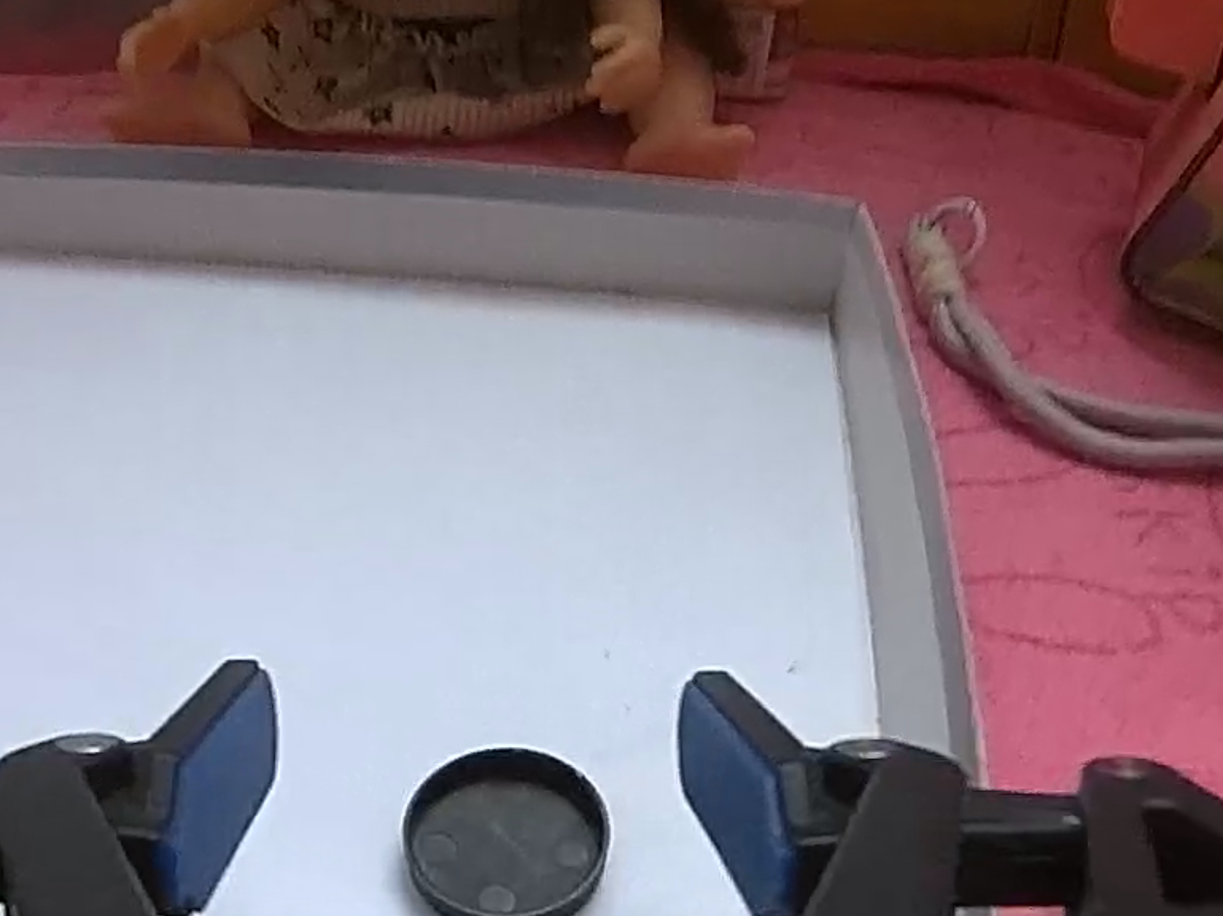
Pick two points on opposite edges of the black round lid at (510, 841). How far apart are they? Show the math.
Real size: about 3.4 cm
Edge pixels: (404, 858), (607, 826)
Apparent size = sqrt((607 - 404)^2 + (858 - 826)^2) = 206 px
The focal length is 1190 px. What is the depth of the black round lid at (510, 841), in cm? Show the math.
Depth = focal length * real size / apparent size = 1190 * 3.4 / 206 = 19.6 cm
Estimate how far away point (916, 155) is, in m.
0.405
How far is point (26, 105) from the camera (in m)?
0.447
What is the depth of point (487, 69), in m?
0.402
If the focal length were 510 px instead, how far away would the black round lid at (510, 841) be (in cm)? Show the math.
Depth = focal length * real size / apparent size = 510 * 3.4 / 206 = 8.4 cm
